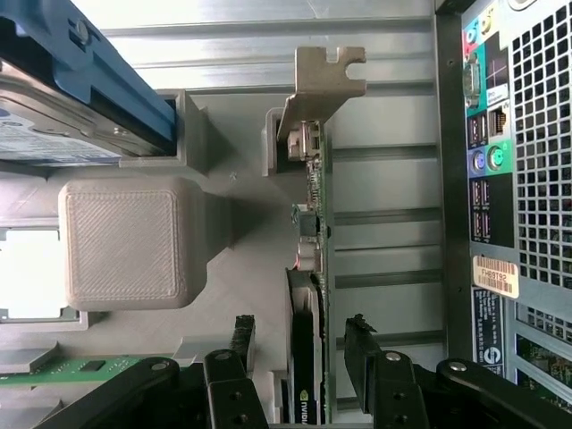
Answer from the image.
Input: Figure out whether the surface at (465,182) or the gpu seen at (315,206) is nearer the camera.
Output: Of the two, the gpu seen at (315,206) and the surface at (465,182), the one nearest the camera is the gpu seen at (315,206).
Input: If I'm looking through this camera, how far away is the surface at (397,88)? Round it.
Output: The camera's distance to the surface at (397,88) comes out to 22cm.
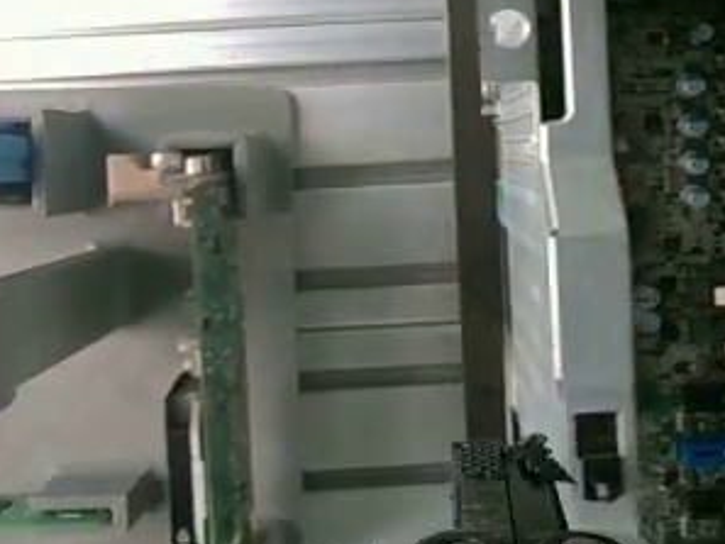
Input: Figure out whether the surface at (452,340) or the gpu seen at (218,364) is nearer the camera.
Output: Of the two, the gpu seen at (218,364) and the surface at (452,340), the one nearest the camera is the gpu seen at (218,364).
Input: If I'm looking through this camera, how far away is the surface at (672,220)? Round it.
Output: The camera's distance to the surface at (672,220) comes out to 35cm.
